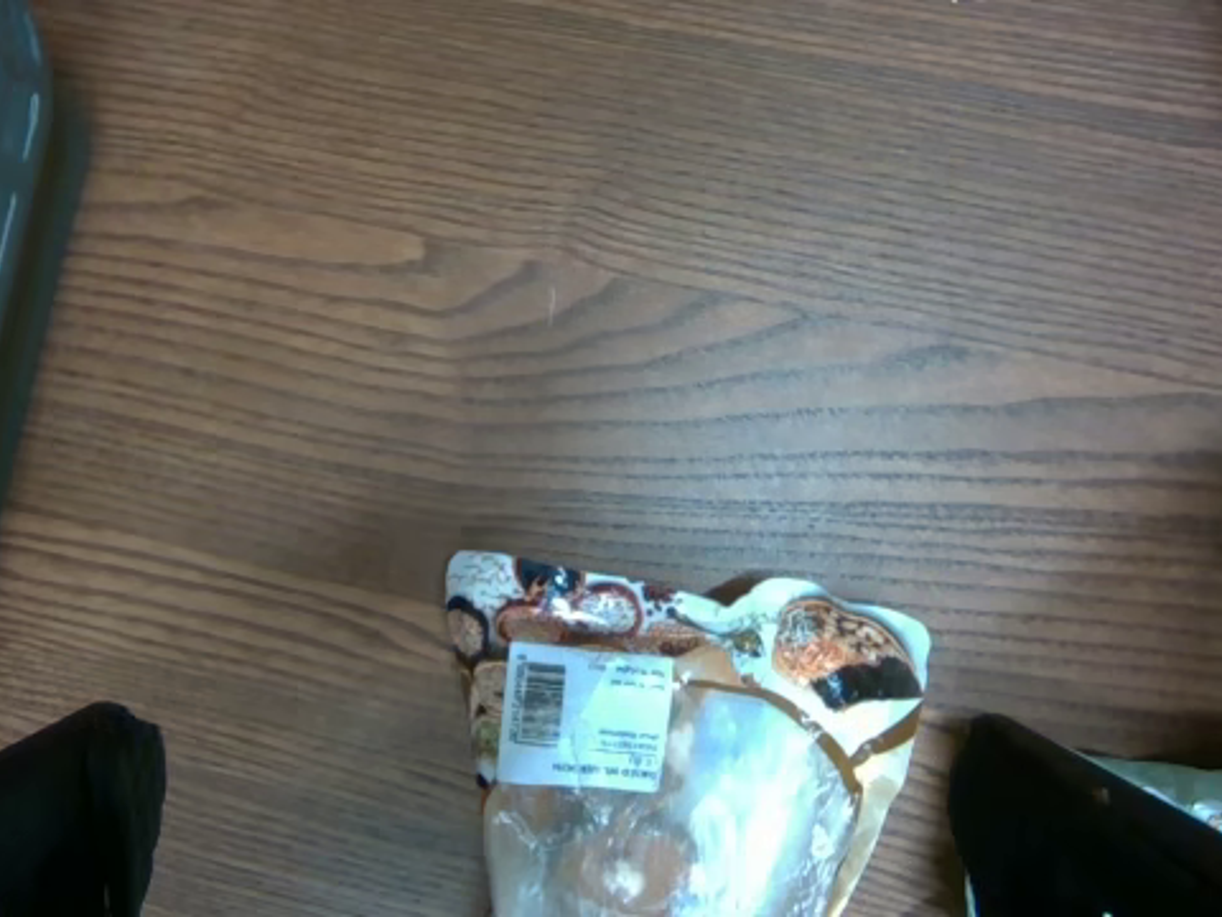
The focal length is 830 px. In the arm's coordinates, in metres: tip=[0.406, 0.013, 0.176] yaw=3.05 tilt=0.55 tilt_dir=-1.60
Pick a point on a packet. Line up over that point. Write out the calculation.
Packet: pixel (691, 724)
Going straight down, the gripper lands at: (563, 619)
Gap right in the picture ≈ 0.038 m
Gap up in the picture ≈ -0.031 m
Picture right, in the arm's axes = (cos(yaw), sin(yaw)) = (cos(3.05), sin(3.05)) = (-0.996, 0.091)
Picture up, in the arm's axes = (-sin(yaw), cos(yaw)) = (-0.091, -0.996)
Move = gap right · picture right + gap up · picture up = 0.038 · (-0.996, 0.091) + (-0.031) · (-0.091, -0.996) = (-0.035, 0.034) m
New position = tip + move = (0.406, 0.013) + (-0.035, 0.034) = (0.371, 0.047) m
Length of the move = √((-0.035)² + 0.034²) = 0.049 m
Lined up before moving (within 0.02 m)? 0.049 ≥ 0.02, so no
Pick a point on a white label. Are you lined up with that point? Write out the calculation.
White label: pixel (584, 699)
Going straight down, the gripper lands at: (563, 619)
Gap right in the picture ≈ 0.006 m
Gap up in the picture ≈ -0.022 m
Picture right, in the arm's axes = (cos(yaw), sin(yaw)) = (cos(3.05), sin(3.05)) = (-0.996, 0.091)
Picture up, in the arm's axes = (-sin(yaw), cos(yaw)) = (-0.091, -0.996)
Move = gap right · picture right + gap up · picture up = 0.006 · (-0.996, 0.091) + (-0.022) · (-0.091, -0.996) = (-0.004, 0.022) m
New position = tip + move = (0.406, 0.013) + (-0.004, 0.022) = (0.402, 0.035) m
Length of the move = √((-0.004)² + 0.022²) = 0.022 m
Lined up (within 0.02 m)? 0.022 ≥ 0.02, so no
